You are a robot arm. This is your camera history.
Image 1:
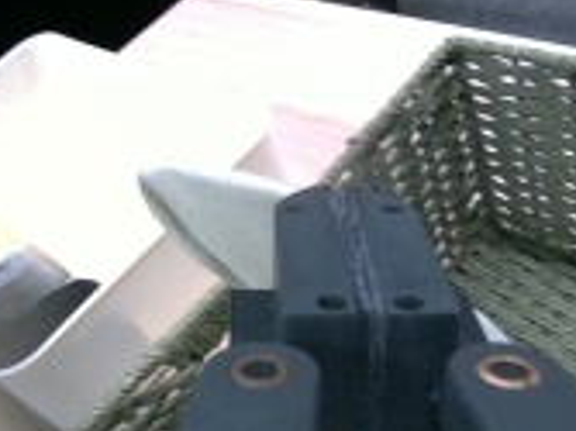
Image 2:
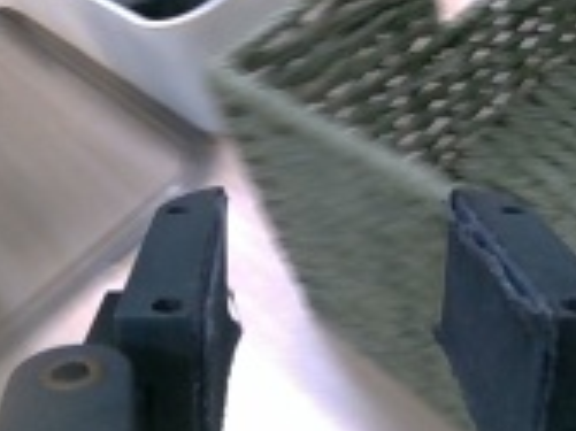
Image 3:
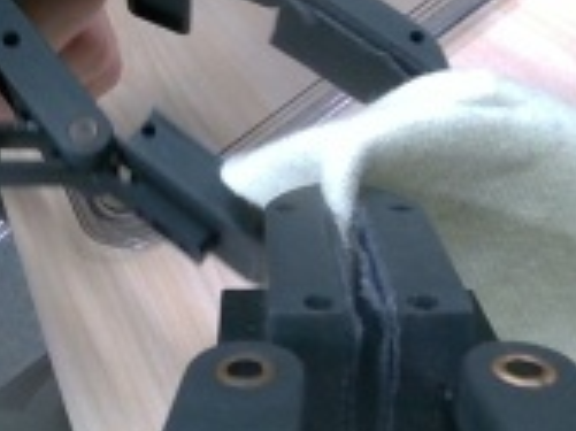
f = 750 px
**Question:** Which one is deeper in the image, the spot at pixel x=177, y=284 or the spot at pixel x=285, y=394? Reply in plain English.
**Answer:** The more distant is the spot at pixel x=177, y=284.

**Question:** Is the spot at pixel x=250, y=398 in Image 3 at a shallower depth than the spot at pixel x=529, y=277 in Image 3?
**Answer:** Yes.

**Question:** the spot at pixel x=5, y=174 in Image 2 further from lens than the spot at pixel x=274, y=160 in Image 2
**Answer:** Yes.

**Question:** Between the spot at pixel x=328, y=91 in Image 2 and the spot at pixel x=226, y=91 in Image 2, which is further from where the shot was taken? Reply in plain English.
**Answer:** The spot at pixel x=328, y=91 in Image 2, it's more distant.

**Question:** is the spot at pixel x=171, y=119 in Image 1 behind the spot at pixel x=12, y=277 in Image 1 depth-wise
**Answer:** Yes.

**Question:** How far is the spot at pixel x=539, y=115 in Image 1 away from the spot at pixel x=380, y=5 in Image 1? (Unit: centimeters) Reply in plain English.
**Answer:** Around 130.6cm.

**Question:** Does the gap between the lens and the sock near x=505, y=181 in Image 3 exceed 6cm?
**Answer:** Yes.

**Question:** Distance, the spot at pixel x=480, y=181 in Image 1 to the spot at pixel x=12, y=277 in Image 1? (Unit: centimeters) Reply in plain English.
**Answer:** Somewhere around 24.2cm.

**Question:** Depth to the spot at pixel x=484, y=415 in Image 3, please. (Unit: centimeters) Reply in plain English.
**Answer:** It's roughly 6.6cm from the lens.

